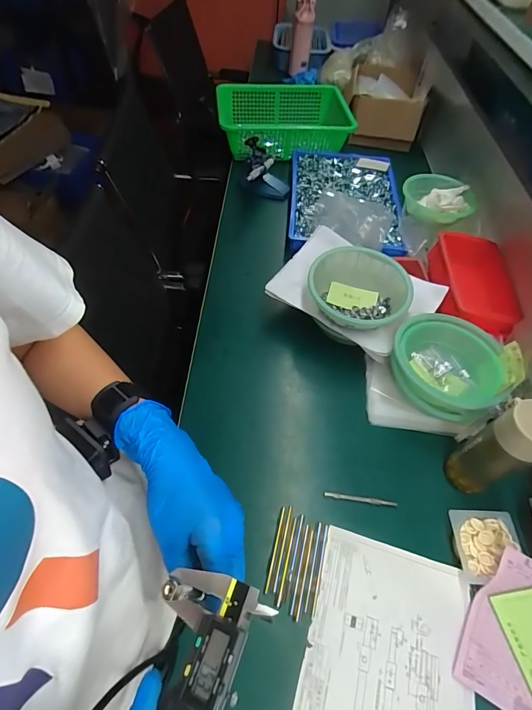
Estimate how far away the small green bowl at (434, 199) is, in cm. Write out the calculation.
Opposite edges: (404, 199), (475, 199)
Physical size ≈ 16.3 cm
Size in pixels = 475 - 404 = 71 px
Focal length ≈ 370 px
Depth = focal length * physical size / size in pixels = 370 * 16.3 / 71 = 84.9 cm
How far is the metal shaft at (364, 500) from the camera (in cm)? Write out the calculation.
Opposite edges: (323, 493), (397, 505)
Physical size ≈ 11.5 cm
Size in pixels = sqrt((397 - 323)^2 + (505 - 493)^2) = 75 px
Depth = focal length * physical size / size in pixels = 370 * 11.5 / 75 = 56.7 cm
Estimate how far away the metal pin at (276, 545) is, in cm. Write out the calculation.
Opposite edges: (286, 506), (266, 595)
Physical size ≈ 12.9 cm
Size in pixels = sqrt((286 - 266)^2 + (595 - 506)^2) = 91 px
Depth = focal length * physical size / size in pixels = 370 * 12.9 / 91 = 52.5 cm
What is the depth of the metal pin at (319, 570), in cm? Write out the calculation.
Opposite edges: (324, 524), (312, 616)
Physical size ≈ 12.9 cm
Size in pixels = sqrt((324 - 312)^2 + (616 - 524)^2) = 93 px
Depth = focal length * physical size / size in pixels = 370 * 12.9 / 93 = 51.3 cm
